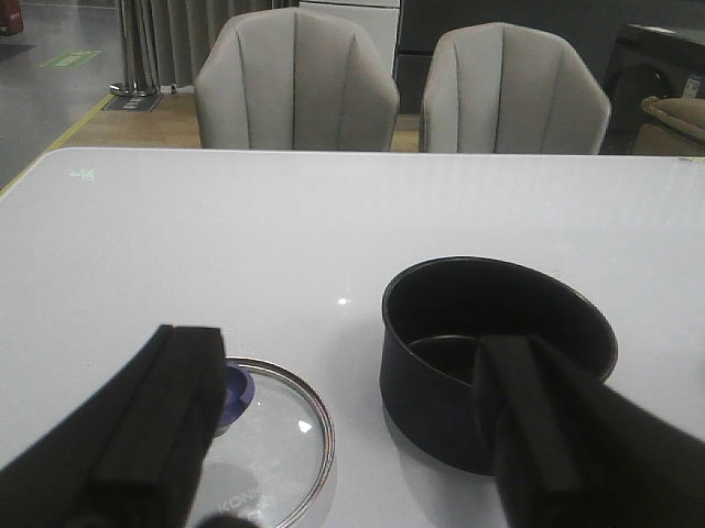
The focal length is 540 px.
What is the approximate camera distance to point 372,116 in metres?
1.317

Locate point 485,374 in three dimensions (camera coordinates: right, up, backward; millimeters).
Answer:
(25, -26, -104)

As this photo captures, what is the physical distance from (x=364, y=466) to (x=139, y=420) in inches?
13.07

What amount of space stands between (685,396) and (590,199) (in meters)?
0.416

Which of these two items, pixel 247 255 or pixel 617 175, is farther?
pixel 617 175

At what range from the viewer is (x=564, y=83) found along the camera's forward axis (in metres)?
1.359

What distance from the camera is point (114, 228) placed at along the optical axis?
0.657 m

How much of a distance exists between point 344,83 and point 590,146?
24.83 inches

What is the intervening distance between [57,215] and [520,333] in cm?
56.0

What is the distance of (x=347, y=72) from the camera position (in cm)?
132.7

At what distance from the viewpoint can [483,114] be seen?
1.399m

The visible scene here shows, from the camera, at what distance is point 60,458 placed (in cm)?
7.2

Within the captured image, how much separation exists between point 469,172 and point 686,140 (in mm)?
1125

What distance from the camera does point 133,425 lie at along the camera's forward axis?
0.080m

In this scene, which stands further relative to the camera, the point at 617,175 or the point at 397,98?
the point at 397,98

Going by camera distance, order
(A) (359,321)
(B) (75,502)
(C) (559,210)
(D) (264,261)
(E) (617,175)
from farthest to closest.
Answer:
(E) (617,175), (C) (559,210), (D) (264,261), (A) (359,321), (B) (75,502)

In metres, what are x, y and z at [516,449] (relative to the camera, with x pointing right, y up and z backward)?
(0.026, -0.034, -0.089)

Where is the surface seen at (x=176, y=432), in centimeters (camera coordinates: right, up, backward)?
(-2.6, -2.9, -8.1)

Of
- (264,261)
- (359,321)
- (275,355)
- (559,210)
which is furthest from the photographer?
(559,210)

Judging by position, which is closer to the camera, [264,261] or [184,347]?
[184,347]

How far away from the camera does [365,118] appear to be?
132.7 cm

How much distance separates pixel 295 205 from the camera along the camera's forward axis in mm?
744

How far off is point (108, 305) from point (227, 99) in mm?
841
